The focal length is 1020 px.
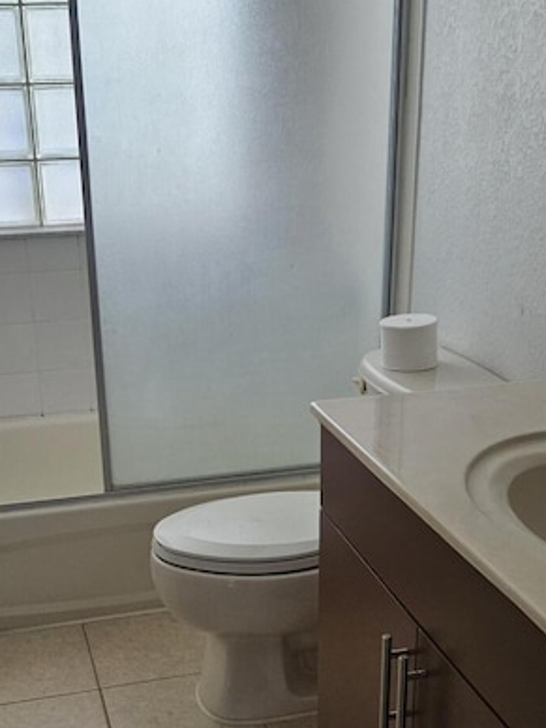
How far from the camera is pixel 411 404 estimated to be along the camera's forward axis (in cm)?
162

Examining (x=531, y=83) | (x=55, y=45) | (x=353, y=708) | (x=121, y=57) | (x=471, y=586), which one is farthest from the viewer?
(x=55, y=45)

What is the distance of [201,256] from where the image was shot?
8.60 feet

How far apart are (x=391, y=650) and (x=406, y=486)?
0.26m

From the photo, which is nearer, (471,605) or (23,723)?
(471,605)

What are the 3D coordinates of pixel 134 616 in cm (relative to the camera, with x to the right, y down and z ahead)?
(-38, 70, 275)

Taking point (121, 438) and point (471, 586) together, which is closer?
point (471, 586)

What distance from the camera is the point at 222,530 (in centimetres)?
218

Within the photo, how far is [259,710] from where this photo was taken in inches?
88.2

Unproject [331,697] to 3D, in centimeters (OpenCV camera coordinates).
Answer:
(10, 57, 168)

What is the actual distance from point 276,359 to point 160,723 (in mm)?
1006

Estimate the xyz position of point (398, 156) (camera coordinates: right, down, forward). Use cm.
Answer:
(31, -51, 268)

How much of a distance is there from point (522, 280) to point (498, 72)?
43 centimetres

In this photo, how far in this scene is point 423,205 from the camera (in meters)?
2.58

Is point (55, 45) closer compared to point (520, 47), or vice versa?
point (520, 47)

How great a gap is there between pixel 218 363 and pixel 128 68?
740 mm

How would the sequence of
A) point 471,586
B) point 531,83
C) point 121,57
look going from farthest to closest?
point 121,57
point 531,83
point 471,586

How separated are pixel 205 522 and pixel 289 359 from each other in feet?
2.20

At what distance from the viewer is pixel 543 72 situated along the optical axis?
2.02 meters

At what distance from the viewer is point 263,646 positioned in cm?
223

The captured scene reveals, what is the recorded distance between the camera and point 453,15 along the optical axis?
2381mm

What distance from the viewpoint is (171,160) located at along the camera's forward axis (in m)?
2.55

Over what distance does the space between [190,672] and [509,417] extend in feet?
4.15
